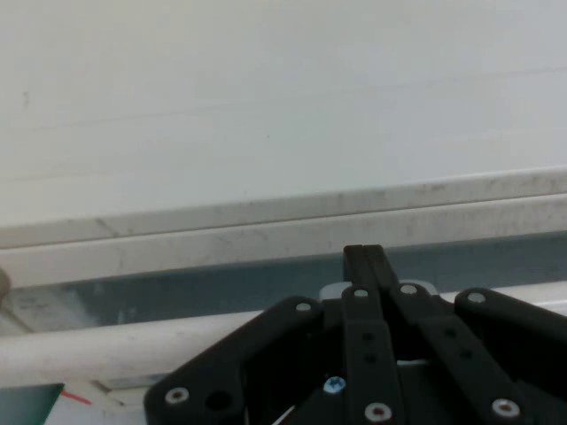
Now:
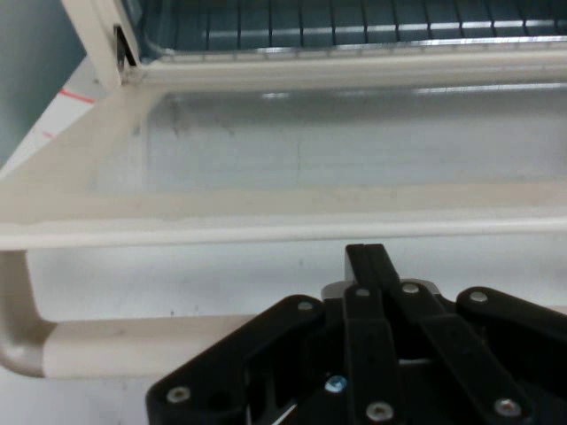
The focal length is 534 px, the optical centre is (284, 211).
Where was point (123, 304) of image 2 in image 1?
out of view
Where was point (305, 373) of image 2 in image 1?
moved
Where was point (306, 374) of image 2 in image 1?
moved
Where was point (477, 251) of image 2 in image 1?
out of view
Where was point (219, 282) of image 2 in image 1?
out of view
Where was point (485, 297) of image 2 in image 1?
on the gripper
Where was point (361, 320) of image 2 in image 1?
on the gripper
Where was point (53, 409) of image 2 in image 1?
out of view
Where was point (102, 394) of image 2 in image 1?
out of view
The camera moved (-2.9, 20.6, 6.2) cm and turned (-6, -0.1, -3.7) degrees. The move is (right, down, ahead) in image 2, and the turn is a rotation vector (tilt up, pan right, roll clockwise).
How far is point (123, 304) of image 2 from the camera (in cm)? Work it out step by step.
Match in image 1: out of view, so can't triangulate
Estimated depth ≈ 34.1 cm
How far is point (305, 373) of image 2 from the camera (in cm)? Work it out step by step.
Match in image 1: it moved, so can't triangulate
Estimated depth ≈ 13.9 cm
